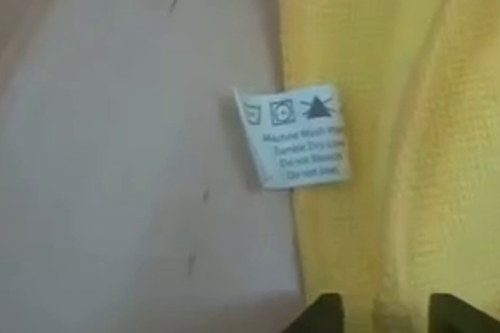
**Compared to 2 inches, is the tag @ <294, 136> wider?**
No.

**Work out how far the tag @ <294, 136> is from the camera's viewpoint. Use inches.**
5

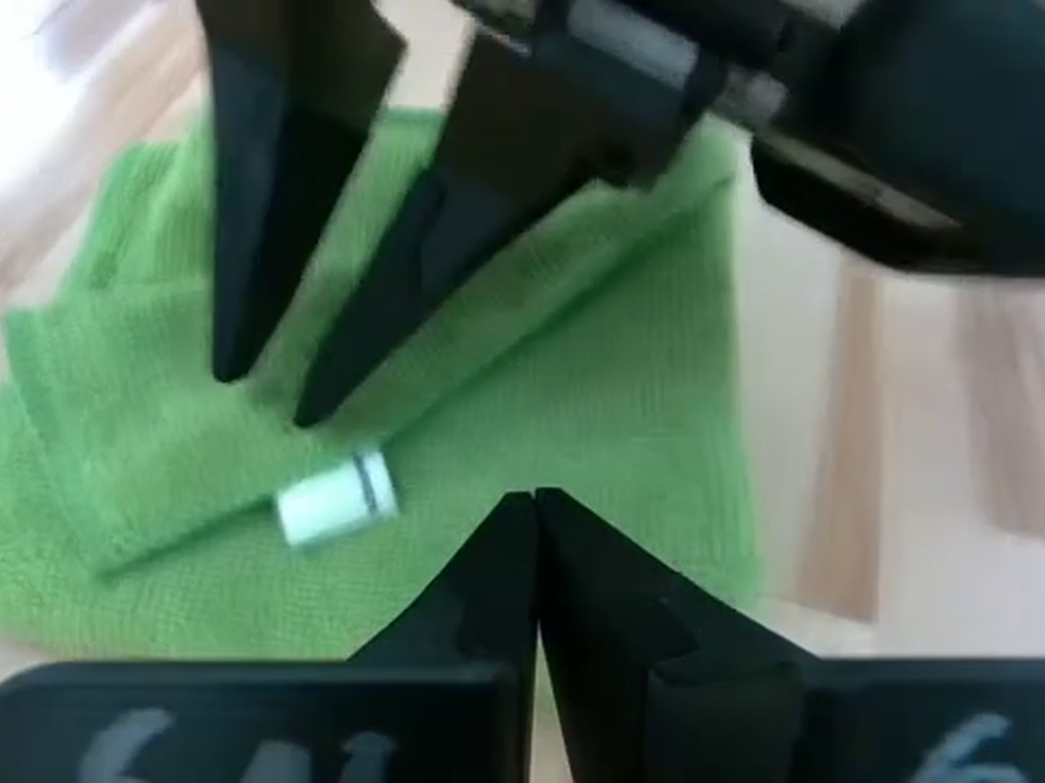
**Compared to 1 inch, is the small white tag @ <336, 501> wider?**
No.

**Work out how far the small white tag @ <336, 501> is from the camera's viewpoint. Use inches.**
6

